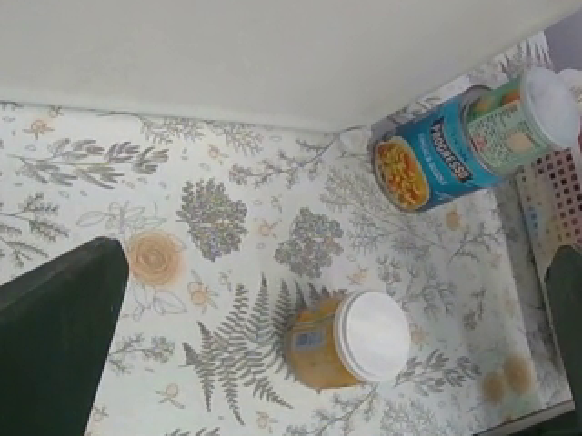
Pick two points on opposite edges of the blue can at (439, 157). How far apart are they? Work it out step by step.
True size ≈ 7.8 cm
Opposite edges: (423, 114), (454, 197)
Size in pixels = sqrt((454 - 423)^2 + (197 - 114)^2) = 89 px
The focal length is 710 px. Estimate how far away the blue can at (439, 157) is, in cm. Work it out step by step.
Distance from the camera = focal length * true size / size in pixels = 710 * 7.8 / 89 = 62.2 cm
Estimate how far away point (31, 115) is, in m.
0.470
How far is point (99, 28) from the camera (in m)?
0.390
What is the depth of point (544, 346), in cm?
73.3
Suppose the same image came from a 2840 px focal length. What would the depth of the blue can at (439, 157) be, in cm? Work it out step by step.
Distance from the camera = focal length * true size / size in pixels = 2840 * 7.8 / 89 = 248.9 cm
